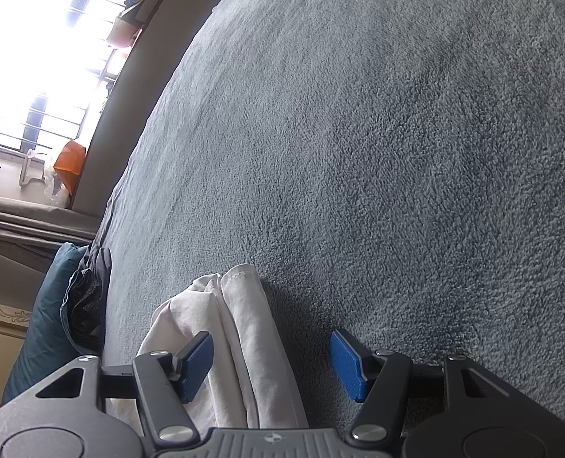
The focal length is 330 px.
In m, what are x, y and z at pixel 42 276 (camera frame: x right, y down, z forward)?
(-1.369, 0.237, 1.513)

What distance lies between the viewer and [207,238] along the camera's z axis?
271 millimetres

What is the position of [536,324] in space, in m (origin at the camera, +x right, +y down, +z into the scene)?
(0.079, 0.027, 0.077)

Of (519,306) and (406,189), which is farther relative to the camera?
(406,189)

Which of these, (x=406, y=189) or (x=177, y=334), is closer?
(x=406, y=189)

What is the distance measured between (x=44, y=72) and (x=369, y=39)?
2.391 metres

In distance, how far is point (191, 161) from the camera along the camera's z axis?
0.369m

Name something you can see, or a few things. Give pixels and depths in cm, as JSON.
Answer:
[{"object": "cloth", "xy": [249, 346], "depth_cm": 16.0}]

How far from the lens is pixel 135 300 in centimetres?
41.2

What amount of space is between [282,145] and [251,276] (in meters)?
0.091

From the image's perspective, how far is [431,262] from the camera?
115 mm

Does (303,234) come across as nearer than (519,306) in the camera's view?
No

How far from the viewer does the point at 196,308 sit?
18.0cm

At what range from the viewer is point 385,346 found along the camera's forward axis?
11.9 centimetres

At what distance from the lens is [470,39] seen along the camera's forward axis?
11.9 cm

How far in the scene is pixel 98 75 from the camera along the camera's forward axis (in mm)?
1782

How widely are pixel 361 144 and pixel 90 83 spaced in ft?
7.572

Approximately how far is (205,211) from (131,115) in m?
1.389
